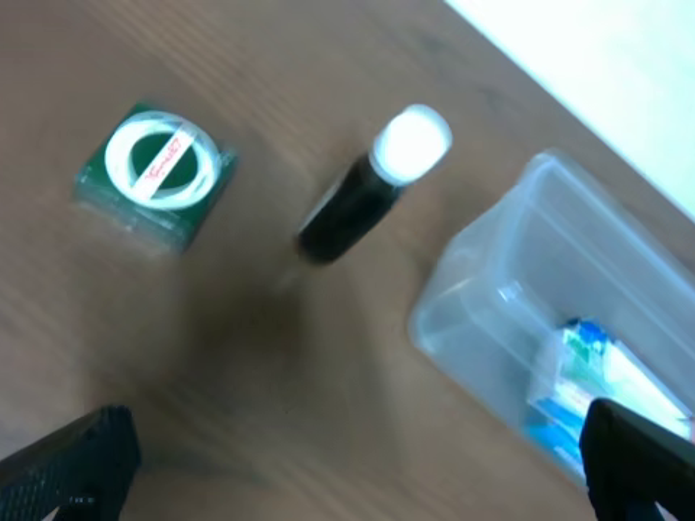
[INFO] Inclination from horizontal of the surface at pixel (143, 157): 1 deg
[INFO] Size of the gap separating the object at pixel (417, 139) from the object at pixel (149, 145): 51 mm
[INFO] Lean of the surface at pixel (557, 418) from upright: 2 deg
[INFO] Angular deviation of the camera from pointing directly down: 37 deg
